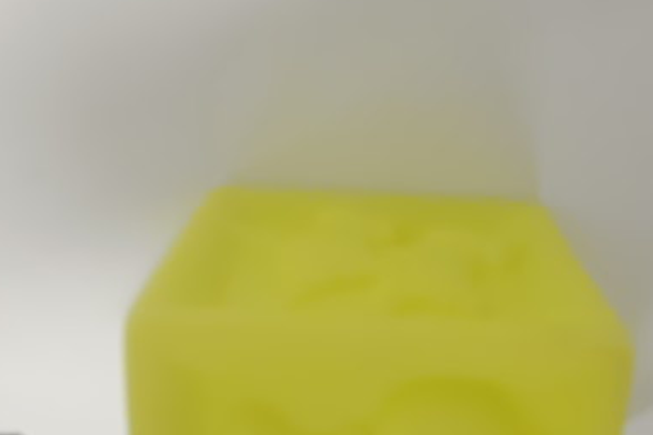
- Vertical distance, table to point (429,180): 0.0cm.
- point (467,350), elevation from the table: 4.8cm.
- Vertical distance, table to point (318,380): 4.8cm.
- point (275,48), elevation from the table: 0.0cm.
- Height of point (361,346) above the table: 4.8cm.
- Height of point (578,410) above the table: 4.9cm.
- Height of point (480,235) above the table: 1.6cm.
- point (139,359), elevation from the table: 5.0cm.
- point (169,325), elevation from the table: 4.9cm.
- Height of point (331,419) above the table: 4.9cm.
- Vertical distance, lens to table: 13.4cm.
